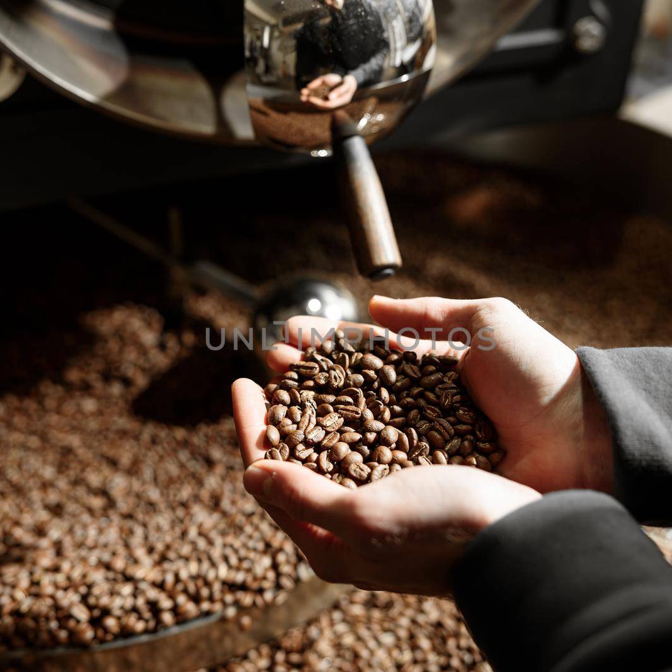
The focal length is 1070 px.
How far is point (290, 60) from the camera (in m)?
0.669
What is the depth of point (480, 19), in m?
0.851
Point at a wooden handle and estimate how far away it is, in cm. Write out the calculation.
Location: (366, 208)
Opposite edges: (346, 133), (383, 278)
Apparent span = sqrt((383 - 346)**2 + (278 - 133)**2) = 150 px
True span ~ 9.5 cm
Distance = focal length * true span / apparent span = 1070 * 9.5 / 150 = 67.8 cm
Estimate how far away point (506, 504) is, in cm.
65.5
